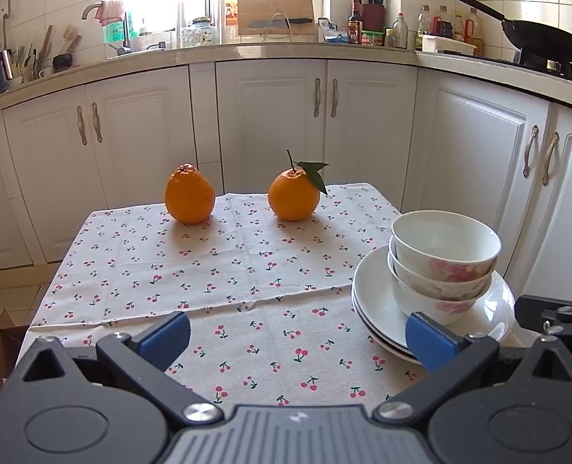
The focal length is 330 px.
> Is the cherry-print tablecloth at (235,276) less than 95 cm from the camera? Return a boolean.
True
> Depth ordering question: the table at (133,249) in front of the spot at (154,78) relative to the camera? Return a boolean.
True
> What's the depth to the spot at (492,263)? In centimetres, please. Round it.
25 cm from the camera.
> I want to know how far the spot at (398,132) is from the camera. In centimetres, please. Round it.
Its depth is about 124 cm.
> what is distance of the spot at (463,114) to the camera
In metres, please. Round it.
It's roughly 0.92 m from the lens.
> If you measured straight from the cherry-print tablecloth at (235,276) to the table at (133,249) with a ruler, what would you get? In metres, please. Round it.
Just about 0.17 m.
